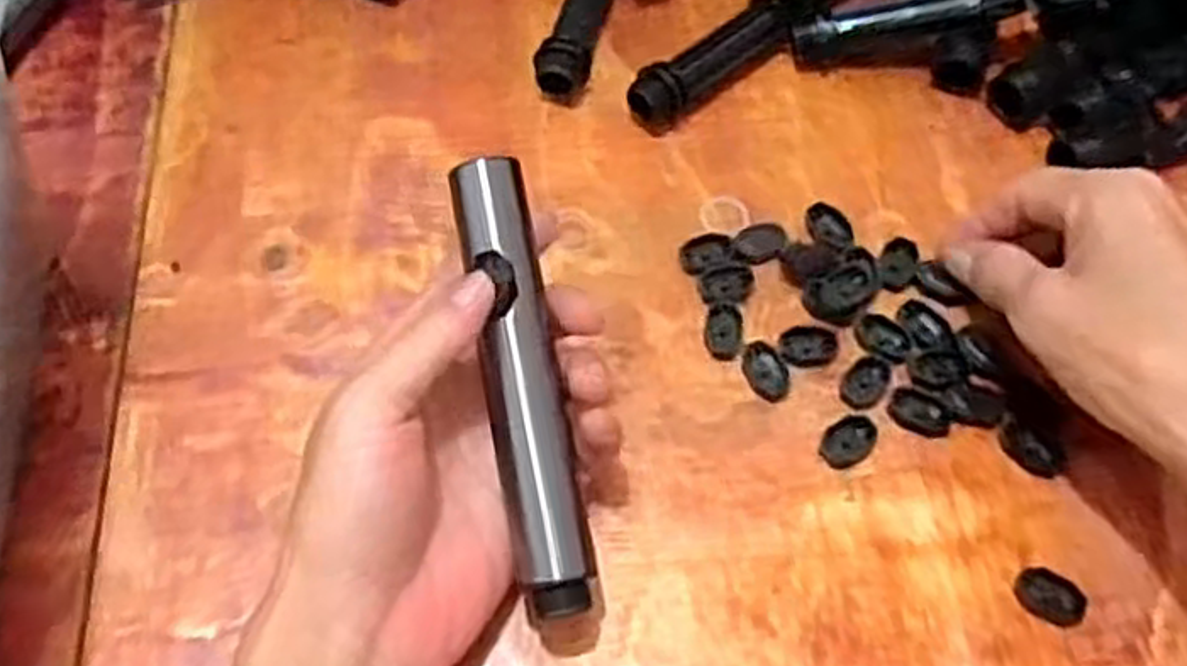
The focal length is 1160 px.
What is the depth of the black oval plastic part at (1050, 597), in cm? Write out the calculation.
Endpoints: (1015, 578), (1085, 617)
Physical size ~ 2.7 cm
Size in the image = sqrt((1085 - 1015)**2 + (617 - 578)**2) = 80 px
Depth = focal length * physical size / size in the image = 1160 * 2.7 / 80 = 39.1 cm
